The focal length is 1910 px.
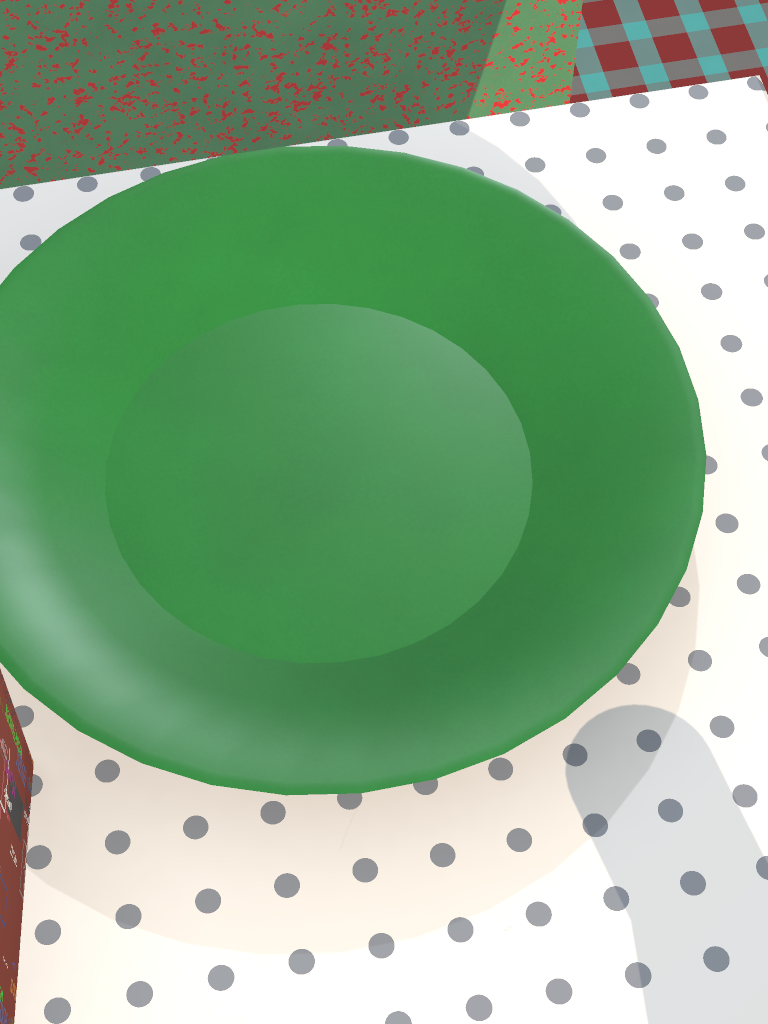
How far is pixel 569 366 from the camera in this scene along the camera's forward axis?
1.555 feet

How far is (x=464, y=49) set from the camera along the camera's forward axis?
0.766 metres

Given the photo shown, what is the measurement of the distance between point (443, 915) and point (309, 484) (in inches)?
4.40

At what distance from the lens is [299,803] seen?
16.68 inches

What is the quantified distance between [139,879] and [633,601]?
0.126 metres

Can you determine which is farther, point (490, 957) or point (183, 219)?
point (183, 219)

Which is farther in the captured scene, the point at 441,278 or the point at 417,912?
the point at 441,278

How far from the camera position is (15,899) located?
0.401 metres

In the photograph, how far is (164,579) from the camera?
0.449 meters

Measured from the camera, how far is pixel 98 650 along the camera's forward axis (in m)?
0.429

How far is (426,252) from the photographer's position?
1.615 ft

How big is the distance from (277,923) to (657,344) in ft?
0.550

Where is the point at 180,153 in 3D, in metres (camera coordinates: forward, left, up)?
(0.782, 0.083, 0.147)

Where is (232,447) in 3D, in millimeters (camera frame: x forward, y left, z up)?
(469, 37, 16)

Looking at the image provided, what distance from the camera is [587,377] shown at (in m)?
0.471

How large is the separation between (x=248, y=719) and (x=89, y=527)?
0.220 ft

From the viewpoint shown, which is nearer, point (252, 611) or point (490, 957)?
point (490, 957)
